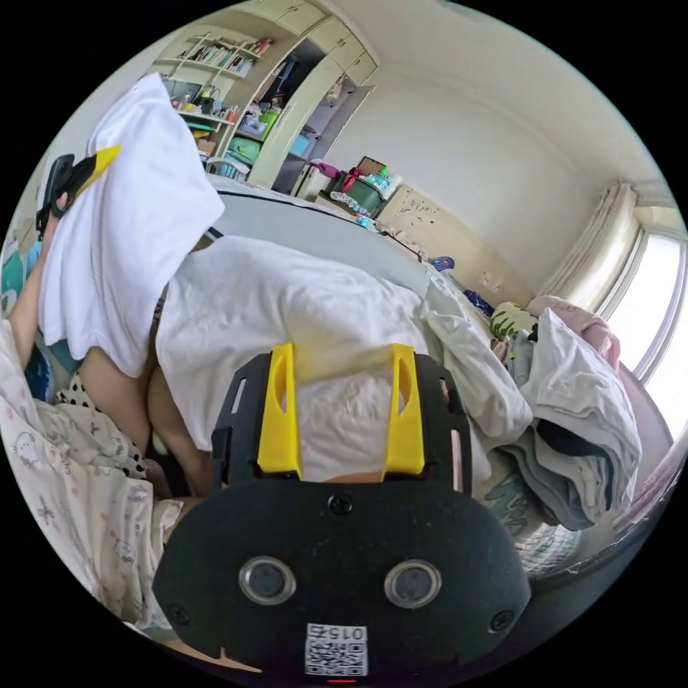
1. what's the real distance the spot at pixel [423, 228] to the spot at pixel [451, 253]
0.62 m
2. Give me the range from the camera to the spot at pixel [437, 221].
2.69 m
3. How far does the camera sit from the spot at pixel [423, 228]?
2.81 m
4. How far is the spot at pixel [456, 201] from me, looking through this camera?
2.45 m
